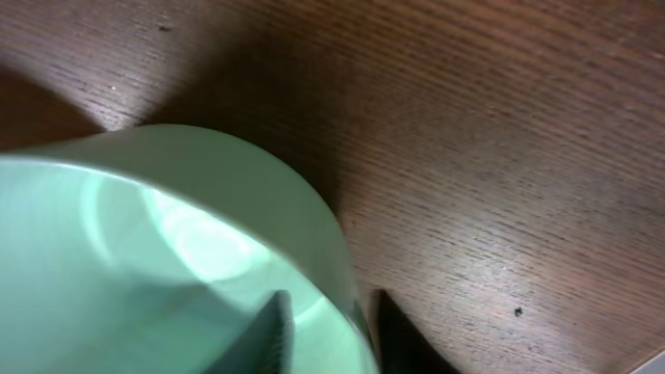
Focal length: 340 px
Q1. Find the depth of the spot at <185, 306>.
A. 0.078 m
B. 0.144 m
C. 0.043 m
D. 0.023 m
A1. B

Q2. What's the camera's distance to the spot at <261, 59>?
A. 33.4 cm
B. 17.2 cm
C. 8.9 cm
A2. C

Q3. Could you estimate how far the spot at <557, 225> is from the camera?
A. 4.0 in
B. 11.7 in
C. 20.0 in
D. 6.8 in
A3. A

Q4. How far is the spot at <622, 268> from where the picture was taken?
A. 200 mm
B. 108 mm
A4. B

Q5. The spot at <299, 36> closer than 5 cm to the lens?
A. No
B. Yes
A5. A

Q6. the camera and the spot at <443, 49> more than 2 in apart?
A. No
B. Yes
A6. B

